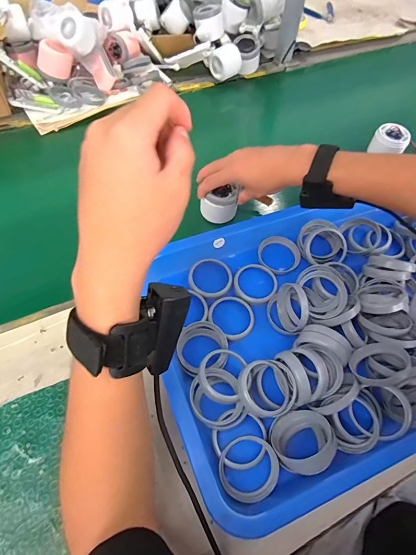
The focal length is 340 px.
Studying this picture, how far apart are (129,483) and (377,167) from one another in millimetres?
378

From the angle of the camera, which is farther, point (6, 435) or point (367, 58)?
point (367, 58)

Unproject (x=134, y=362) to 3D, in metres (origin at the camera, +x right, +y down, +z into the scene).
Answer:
(-0.048, 0.056, 0.218)

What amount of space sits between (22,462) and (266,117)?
865 mm

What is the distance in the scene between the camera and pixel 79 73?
0.688m

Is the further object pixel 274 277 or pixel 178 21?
pixel 178 21

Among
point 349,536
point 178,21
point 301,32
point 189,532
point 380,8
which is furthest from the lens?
point 380,8

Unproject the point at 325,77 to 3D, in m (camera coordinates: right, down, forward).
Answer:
(0.305, -0.518, 0.869)

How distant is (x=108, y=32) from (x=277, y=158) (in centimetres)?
51.7

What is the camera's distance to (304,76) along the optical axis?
834 mm

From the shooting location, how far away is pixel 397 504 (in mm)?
444

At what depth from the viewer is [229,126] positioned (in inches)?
32.52

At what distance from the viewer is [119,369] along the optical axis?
8.36 inches

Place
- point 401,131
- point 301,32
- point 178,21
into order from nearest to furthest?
point 401,131 → point 178,21 → point 301,32

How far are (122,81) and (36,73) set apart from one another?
160 millimetres

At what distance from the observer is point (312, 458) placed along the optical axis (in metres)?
0.326

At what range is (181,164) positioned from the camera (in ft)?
0.676

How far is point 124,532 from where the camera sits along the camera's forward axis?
0.784ft

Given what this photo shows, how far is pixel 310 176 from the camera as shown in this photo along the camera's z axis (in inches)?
15.30

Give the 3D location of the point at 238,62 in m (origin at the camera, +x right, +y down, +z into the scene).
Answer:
(0.065, -0.457, 0.712)

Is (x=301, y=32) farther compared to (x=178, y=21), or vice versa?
(x=301, y=32)

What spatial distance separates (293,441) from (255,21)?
84.1cm

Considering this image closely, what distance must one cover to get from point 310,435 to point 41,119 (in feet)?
2.212
